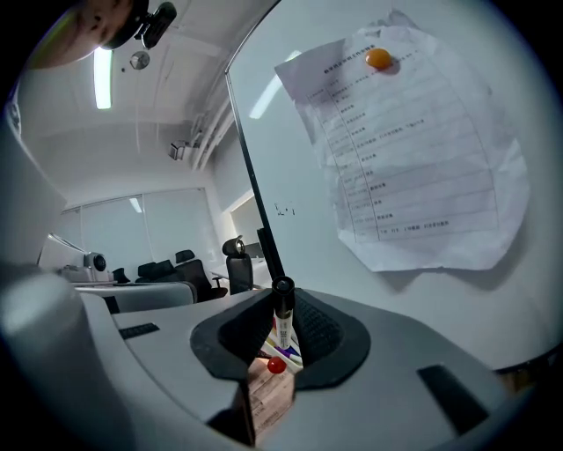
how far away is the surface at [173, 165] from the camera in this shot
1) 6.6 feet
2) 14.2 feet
1) 6.6 feet
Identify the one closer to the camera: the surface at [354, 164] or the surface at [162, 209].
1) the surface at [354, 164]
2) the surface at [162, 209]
1) the surface at [354, 164]
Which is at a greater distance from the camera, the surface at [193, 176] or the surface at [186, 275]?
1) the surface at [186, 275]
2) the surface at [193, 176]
2) the surface at [193, 176]
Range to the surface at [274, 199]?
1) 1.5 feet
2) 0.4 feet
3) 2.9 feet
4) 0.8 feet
4) 0.8 feet
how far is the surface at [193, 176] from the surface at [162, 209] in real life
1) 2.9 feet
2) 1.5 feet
1) 2.9 feet
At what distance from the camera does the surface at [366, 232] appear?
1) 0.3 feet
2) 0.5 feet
2) 0.5 feet
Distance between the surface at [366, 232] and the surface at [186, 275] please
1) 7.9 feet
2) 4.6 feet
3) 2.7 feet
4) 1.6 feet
1) 7.9 feet
